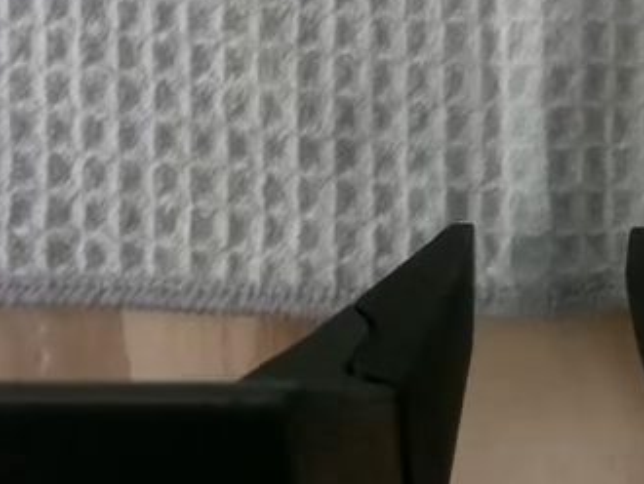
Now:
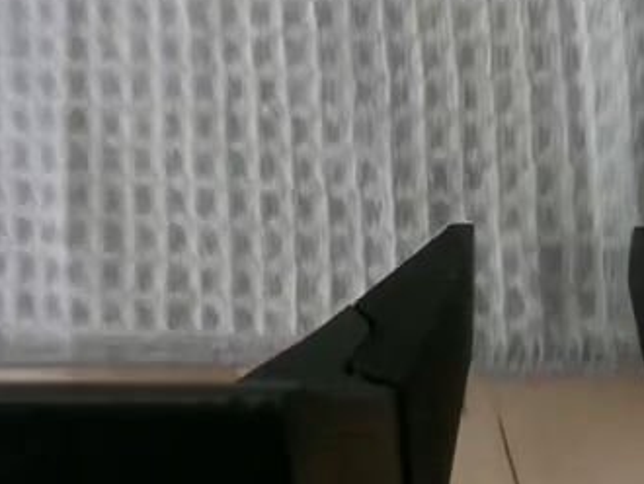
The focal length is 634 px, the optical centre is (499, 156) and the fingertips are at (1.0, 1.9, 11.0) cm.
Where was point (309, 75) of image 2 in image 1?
[212, 1]
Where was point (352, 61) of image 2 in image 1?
out of view
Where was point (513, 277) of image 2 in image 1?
[419, 220]
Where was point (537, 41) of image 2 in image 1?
out of view
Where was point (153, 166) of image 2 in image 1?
[33, 92]
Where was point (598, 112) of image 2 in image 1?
[511, 57]
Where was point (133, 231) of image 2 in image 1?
[8, 160]
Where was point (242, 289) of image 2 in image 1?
[132, 225]
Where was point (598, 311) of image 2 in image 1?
[501, 254]
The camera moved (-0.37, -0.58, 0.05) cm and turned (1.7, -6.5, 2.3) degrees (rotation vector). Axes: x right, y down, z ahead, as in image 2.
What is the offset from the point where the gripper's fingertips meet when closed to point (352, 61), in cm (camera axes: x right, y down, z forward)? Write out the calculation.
Match in image 1: out of view, so can't triangulate
Depth ~ 12.2 cm
Right of the camera = (x - centre x) * depth / focal length = (352 - 499) * 12.2 / 634 = -2.8 cm
Down from the camera = (y - centre y) * depth / focal length = (61 - 156) * 12.2 / 634 = -1.8 cm
From the fingertips = (right, down, depth) - fingertips = (-2.8, -1.8, 12.2) - (1.0, 1.9, 11.0) = (-3.8, -3.7, 1.2) cm
Is that point where the fingertips would close? no
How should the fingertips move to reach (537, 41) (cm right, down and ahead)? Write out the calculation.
Match in image 1: out of view, so can't triangulate
Depth ~ 11.9 cm
Right of the camera = (x - centre x) * depth / focal length = (537 - 499) * 11.9 / 634 = 0.7 cm
Down from the camera = (y - centre y) * depth / focal length = (41 - 156) * 11.9 / 634 = -2.2 cm
From the fingertips = (right, down, depth) - fingertips = (0.7, -2.2, 11.9) - (1.0, 1.9, 11.0) = (-0.3, -4.1, 0.9) cm
Is that point where the fingertips would close? no
